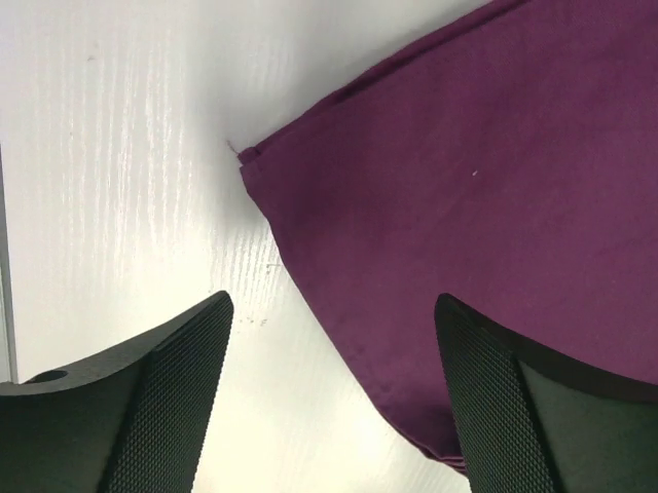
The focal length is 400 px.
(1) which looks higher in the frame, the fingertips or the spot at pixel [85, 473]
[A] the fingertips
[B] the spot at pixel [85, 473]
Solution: A
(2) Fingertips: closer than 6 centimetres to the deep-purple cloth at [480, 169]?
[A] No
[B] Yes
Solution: A
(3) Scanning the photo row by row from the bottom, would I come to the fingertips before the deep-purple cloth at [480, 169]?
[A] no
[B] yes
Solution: B
